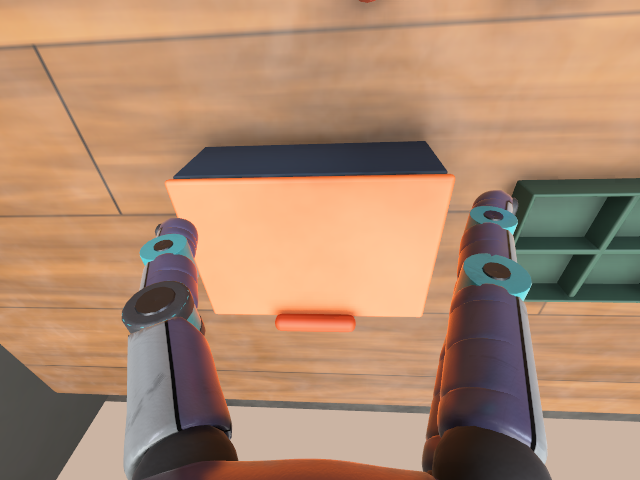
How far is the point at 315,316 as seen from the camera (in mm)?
252

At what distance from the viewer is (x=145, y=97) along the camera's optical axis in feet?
0.738

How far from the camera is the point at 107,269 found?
0.338 meters

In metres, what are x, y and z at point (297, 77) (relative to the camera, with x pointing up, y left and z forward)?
(0.117, 0.016, 0.211)

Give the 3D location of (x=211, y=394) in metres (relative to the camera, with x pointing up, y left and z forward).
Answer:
(-0.032, 0.023, 0.061)

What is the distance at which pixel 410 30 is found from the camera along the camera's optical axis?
0.628 ft

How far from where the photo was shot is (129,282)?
1.143 ft

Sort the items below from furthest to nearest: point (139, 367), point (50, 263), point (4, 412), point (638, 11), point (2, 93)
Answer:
1. point (4, 412)
2. point (50, 263)
3. point (2, 93)
4. point (638, 11)
5. point (139, 367)

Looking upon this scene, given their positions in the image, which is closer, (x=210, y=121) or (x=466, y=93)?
(x=466, y=93)

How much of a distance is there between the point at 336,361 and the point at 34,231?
0.389 meters

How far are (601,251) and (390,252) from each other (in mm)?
199

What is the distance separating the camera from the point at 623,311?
0.331m

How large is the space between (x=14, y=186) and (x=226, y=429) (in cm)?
35.9

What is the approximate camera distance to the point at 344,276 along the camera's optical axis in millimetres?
231

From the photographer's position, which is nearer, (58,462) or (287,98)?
(287,98)

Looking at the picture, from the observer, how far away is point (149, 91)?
22.2 centimetres

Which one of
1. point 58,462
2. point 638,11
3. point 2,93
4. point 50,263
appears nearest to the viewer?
point 638,11

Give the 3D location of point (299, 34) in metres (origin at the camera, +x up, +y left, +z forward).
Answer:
(0.137, 0.014, 0.196)

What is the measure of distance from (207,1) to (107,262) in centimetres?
28.3

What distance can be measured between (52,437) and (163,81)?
2.557 m

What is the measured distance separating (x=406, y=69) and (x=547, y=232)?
199mm

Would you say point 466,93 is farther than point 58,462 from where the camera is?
No

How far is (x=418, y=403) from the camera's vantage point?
0.480 metres
